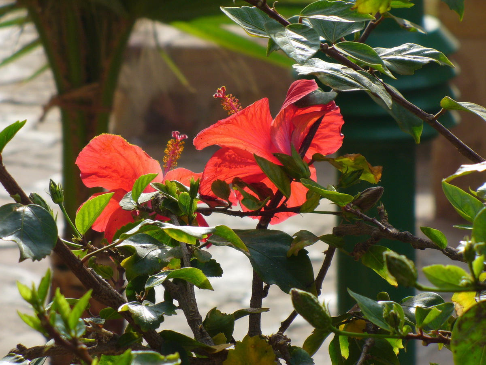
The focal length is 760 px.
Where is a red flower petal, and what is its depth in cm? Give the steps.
Location: (114, 163)
Edge pixels: (75, 160), (161, 169)
Size in pixels = sqrt((161 - 75)^2 + (169 - 160)^2) = 86 px
Physical size ≈ 5.9 cm
Distance from the camera = focal length * physical size / size in pixels = 760 * 5.9 / 86 = 52.1 cm
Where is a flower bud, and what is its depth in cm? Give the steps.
Location: (401, 268)
Edge pixels: (385, 251), (414, 285)
Size in pixels = sqrt((414 - 385)^2 + (285 - 251)^2) = 45 px
Physical size ≈ 2.2 cm
Distance from the camera = focal length * physical size / size in pixels = 760 * 2.2 / 45 = 37.2 cm
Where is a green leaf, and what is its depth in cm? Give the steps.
Location: (344, 78)
Edge pixels: (293, 65), (391, 96)
Size in pixels = sqrt((391 - 293)^2 + (96 - 65)^2) = 103 px
Physical size ≈ 5.8 cm
Distance from the camera = focal length * physical size / size in pixels = 760 * 5.8 / 103 = 42.8 cm
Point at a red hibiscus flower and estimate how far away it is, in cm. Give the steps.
Location: (268, 141)
Edge pixels: (202, 172), (339, 113)
Size in pixels = sqrt((339 - 202)^2 + (172 - 113)^2) = 149 px
Physical size ≈ 9.7 cm
Distance from the camera = focal length * physical size / size in pixels = 760 * 9.7 / 149 = 49.5 cm
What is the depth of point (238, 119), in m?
0.490
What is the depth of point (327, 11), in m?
0.457
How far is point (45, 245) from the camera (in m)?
0.409
